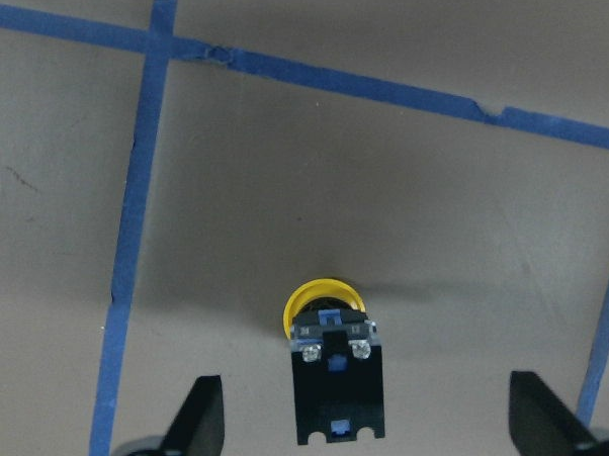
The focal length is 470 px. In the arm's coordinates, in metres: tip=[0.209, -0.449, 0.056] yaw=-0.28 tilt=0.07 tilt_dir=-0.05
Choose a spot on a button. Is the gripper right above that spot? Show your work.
Button: at (334, 376)
Where the gripper would land: (363, 383)
Gap right in the picture ≈ -0.011 m
Gap up in the picture ≈ 0.005 m
Picture right, in the arm's axes = (cos(yaw), sin(yaw)) = (cos(-0.28), sin(-0.28)) = (0.961, -0.276)
Picture up, in the arm's axes = (-sin(yaw), cos(yaw)) = (0.276, 0.961)
Move = gap right · picture right + gap up · picture up = -0.011 · (0.961, -0.276) + 0.005 · (0.276, 0.961) = (-0.009, 0.008) m
Goal = tip + move = (0.209, -0.449) + (-0.009, 0.008) = (0.200, -0.441) m
Length of the move = √((-0.009)² + 0.008²) = 0.012 m
Lined up (within 0.02 m)? 0.012 < 0.02, so yes
